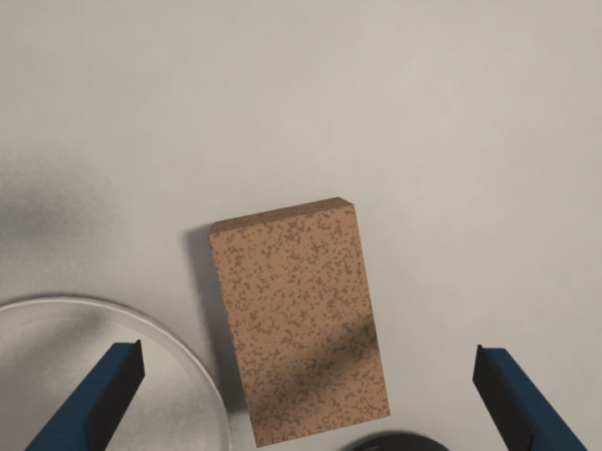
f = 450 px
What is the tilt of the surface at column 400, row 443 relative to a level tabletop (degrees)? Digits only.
90
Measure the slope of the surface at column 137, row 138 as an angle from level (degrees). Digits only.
0
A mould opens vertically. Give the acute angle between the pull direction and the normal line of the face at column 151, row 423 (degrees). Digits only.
0
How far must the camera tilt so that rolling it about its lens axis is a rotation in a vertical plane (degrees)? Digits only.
79
